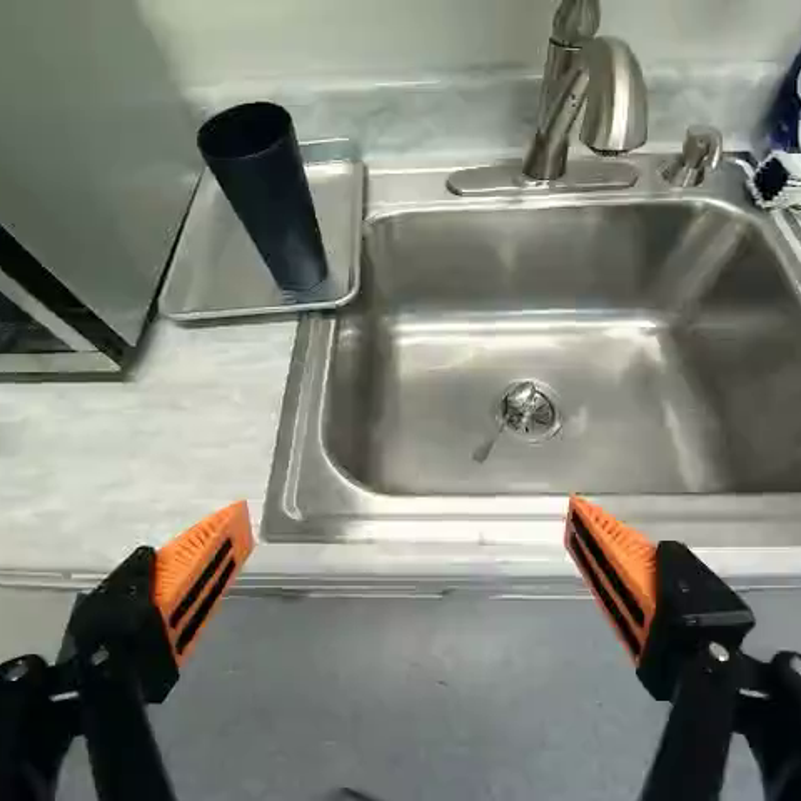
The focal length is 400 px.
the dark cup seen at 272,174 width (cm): 7
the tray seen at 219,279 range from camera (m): 0.51
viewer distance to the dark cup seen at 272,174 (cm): 35
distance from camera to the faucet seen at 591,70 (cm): 32
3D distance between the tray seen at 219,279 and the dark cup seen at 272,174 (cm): 20
